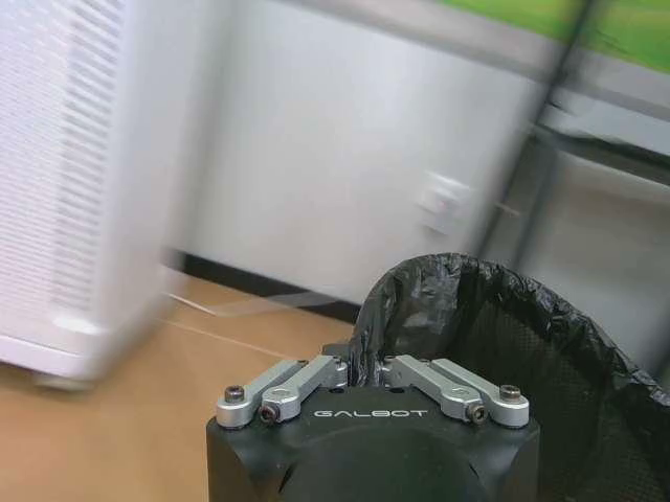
> Depth-wise, how much farther is pixel (602, 313) than pixel (129, 115)? No need to be exact.
560mm
> Depth-wise, how much farther is pixel (626, 281) than pixel (178, 175)? No need to be exact.
309mm
> Depth-wise, how much farther is pixel (623, 51) than pixel (172, 447)? No need to be exact.
266mm
